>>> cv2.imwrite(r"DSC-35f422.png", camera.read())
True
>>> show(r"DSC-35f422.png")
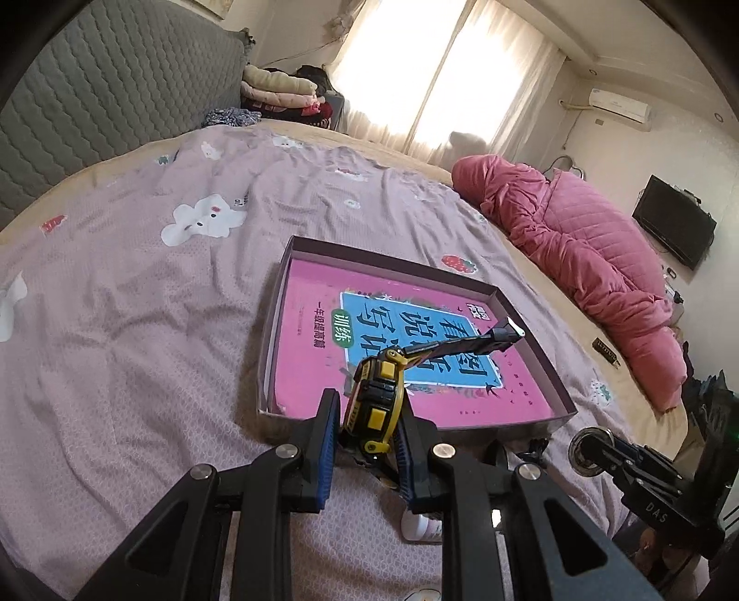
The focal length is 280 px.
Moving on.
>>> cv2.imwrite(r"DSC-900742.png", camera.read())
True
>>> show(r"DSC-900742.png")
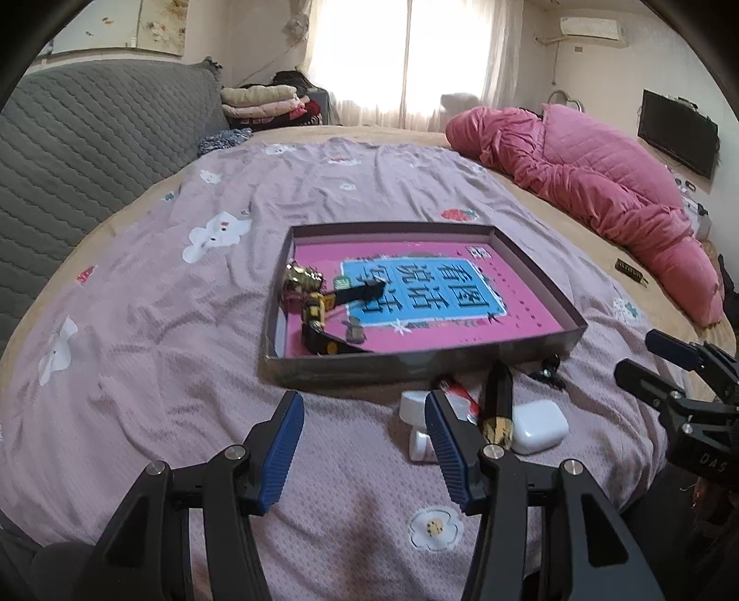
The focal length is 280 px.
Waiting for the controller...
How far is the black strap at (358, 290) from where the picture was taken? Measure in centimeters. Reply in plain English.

About 26.4 cm.

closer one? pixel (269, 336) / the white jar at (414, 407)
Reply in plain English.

That's the white jar at (414, 407).

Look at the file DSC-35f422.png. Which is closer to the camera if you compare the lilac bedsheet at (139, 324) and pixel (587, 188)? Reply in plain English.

It's the lilac bedsheet at (139, 324).

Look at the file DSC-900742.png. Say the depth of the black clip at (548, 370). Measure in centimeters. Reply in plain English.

It's about 22.4 cm away.

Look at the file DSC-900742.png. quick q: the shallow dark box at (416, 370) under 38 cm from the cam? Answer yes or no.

Yes

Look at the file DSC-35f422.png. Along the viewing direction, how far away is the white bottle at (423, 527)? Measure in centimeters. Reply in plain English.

13.5 cm, roughly.

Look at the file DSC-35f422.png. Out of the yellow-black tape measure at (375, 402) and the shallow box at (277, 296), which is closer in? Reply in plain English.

It looks like the yellow-black tape measure is nearer.

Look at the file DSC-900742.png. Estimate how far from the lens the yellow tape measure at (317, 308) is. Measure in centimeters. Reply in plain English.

20.9 cm or so.

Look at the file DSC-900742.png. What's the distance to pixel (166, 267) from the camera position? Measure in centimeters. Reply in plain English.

Approximately 31.0 cm.

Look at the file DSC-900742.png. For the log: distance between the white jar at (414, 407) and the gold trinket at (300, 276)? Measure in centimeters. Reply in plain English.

It's about 15.1 cm.

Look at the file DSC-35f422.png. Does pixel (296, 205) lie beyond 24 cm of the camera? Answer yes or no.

Yes

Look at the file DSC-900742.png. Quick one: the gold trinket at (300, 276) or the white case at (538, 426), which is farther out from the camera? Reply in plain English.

the gold trinket

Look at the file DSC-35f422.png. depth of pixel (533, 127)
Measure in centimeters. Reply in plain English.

The camera is 219.3 cm from pixel (533, 127).

